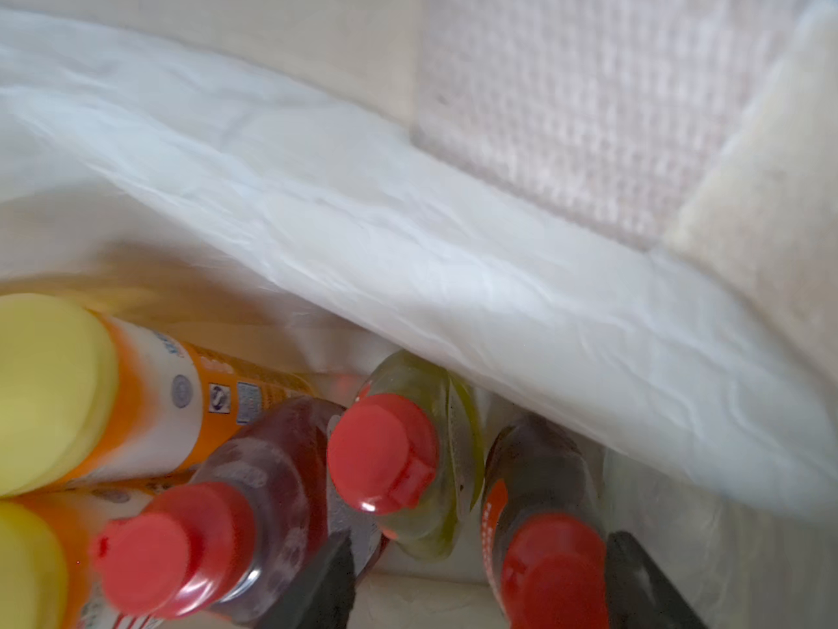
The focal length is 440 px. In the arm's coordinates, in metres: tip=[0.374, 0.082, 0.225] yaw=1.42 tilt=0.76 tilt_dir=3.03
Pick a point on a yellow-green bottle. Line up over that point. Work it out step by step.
Yellow-green bottle: pixel (407, 442)
Spot straight below the gripper: (484, 531)
Gap right in the picture ≈ -0.019 m
Gap up in the picture ≈ 0.022 m
Picture right, in the arm's axes = (cos(yaw), sin(yaw)) = (cos(1.42), sin(1.42)) = (0.150, 0.989)
Picture up, in the arm's axes = (-sin(yaw), cos(yaw)) = (-0.989, 0.150)
Move = gap right · picture right + gap up · picture up = -0.019 · (0.150, 0.989) + 0.022 · (-0.989, 0.150) = (-0.025, -0.015) m
Goal = tip + move = (0.374, 0.082) + (-0.025, -0.015) = (0.349, 0.067) m
Distance to move = √((-0.025)² + (-0.015)²) = 0.029 m
Lined up already (within 0.02 m)? 0.029 ≥ 0.02, so no
